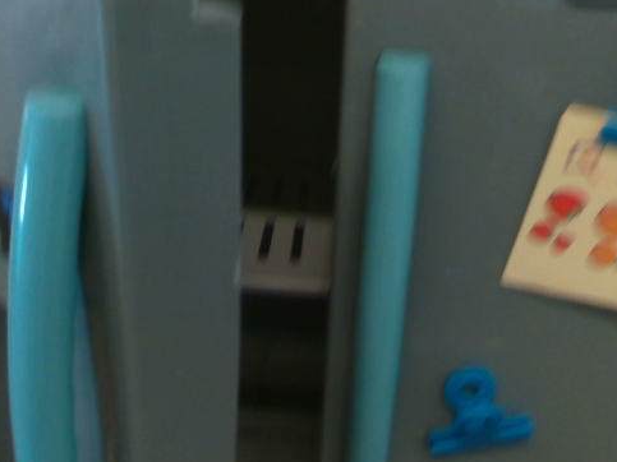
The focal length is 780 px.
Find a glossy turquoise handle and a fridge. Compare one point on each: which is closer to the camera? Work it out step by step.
Glossy turquoise handle: pixel (45, 292), depth ≈ 22.5 cm
Fridge: pixel (284, 188), depth ≈ 51.1 cm
Depths: 22.5 < 51.1
Closer to the camera: glossy turquoise handle
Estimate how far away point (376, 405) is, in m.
0.331
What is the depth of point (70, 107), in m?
0.215
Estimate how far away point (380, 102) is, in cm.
30.5
